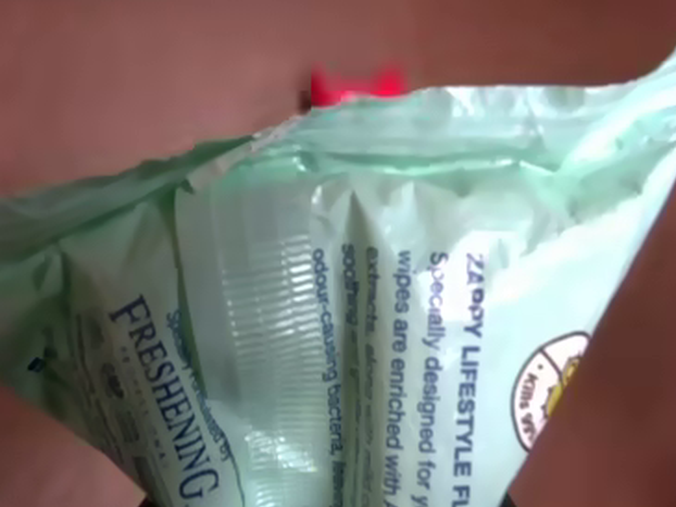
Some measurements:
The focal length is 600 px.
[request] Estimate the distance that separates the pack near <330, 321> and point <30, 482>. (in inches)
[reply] They're about 16.5 inches apart.
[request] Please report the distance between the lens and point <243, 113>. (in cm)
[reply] Close to 46.5 centimeters.
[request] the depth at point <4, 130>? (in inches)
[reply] I'd estimate 15.8 inches.
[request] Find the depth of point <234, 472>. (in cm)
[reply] Roughly 6.3 centimeters from the viewpoint.
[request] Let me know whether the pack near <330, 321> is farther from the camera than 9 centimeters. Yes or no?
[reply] no
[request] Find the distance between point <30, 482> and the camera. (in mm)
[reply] Estimated at 395 millimeters.
